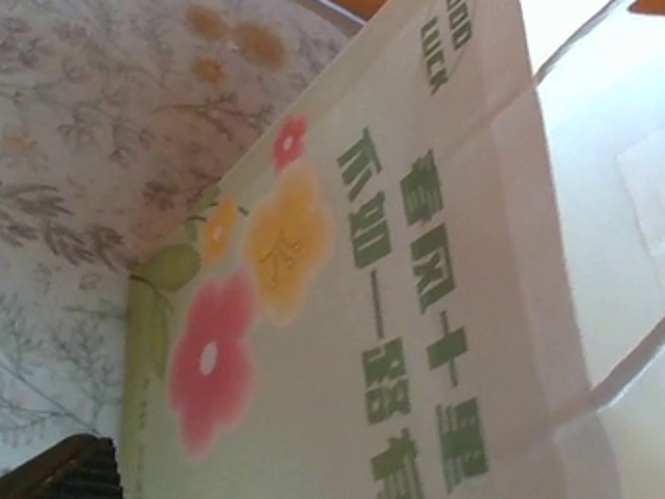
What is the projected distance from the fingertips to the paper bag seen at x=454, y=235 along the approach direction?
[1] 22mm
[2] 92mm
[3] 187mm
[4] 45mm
[2]

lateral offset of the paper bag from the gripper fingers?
5mm right.

